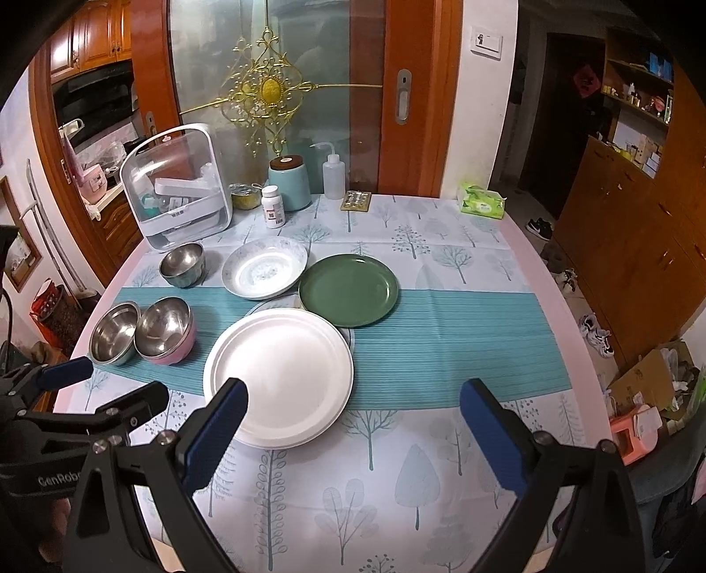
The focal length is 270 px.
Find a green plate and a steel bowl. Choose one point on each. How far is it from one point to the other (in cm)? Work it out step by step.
Green plate: at (351, 291), depth ≈ 48.9 cm
Steel bowl: at (182, 265), depth ≈ 50.5 cm
Offset in the image plane ≈ 37.9 cm
Depth offset = 50.5 − 48.9 = 1.6 cm
Distance = √(offset in the image plane² + depth offset²) = √(37.9² + 1.6²) = 37.9 cm
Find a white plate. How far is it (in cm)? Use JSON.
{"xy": [292, 359], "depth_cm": 40.4}
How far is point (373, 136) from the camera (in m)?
0.66
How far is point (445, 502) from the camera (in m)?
0.26
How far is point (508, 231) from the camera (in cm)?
65.1
